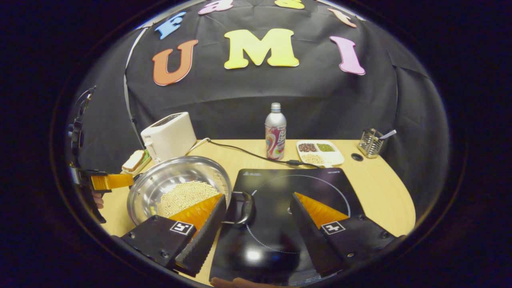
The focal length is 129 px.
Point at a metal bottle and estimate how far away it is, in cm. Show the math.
Pixel: (275, 132)
Edges: (265, 130), (285, 131)
Span in pixels = √((285 − 265)² + (131 − 130)²) = 20 px
Real span ≈ 6.2 cm
Distance from the camera = focal length × real span ÷ span in pixels = 129 × 6.2 ÷ 20 = 40.0 cm
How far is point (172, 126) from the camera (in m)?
0.373
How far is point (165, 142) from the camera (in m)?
0.345
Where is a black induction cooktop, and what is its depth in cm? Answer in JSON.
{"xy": [304, 186], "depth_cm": 26.4}
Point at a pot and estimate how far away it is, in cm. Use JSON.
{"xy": [171, 180], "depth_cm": 29.5}
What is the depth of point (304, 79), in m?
0.503
